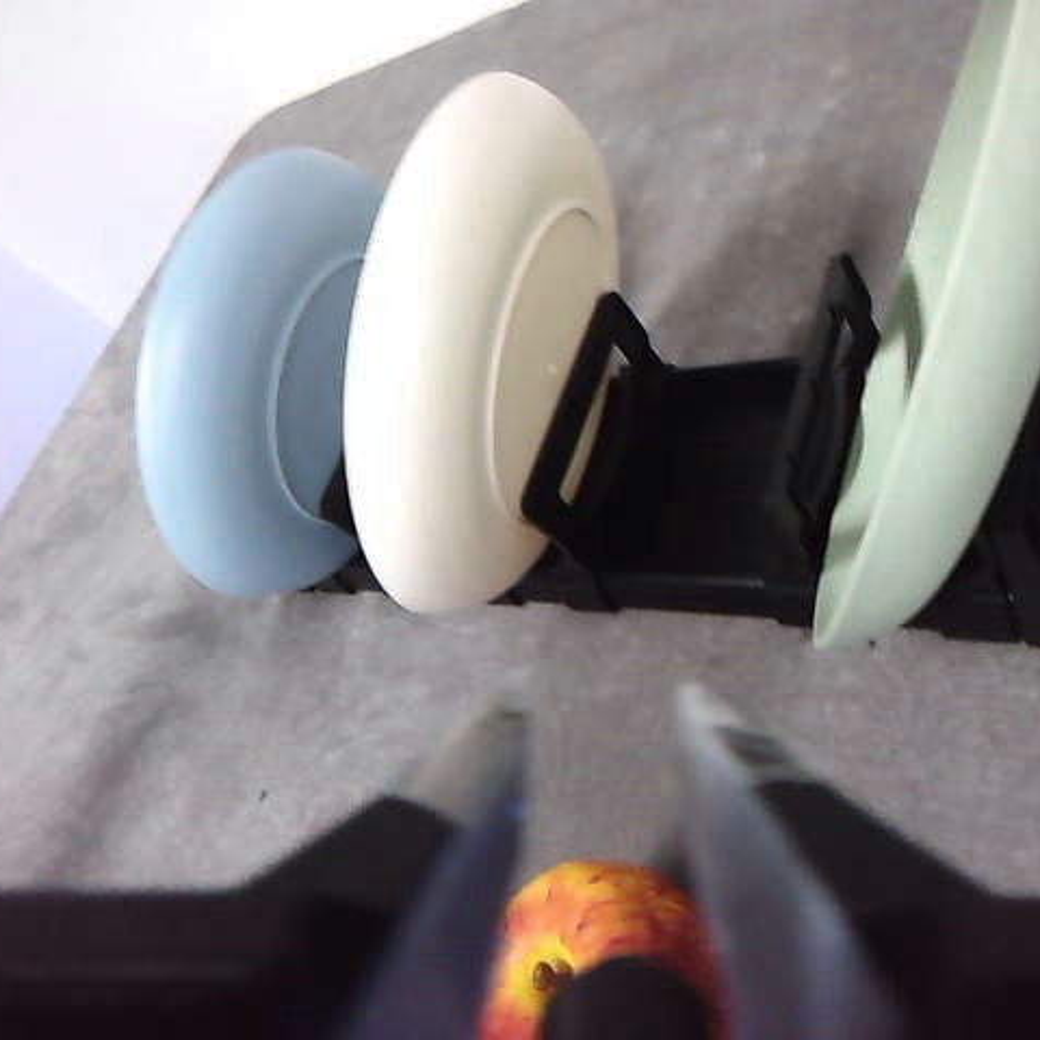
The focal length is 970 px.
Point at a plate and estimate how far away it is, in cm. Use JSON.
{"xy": [492, 261], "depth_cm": 29.7}
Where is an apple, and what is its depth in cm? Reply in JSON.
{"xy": [588, 911], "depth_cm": 27.4}
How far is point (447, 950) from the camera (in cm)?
8.8
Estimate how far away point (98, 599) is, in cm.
65.3
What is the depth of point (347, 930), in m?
0.06
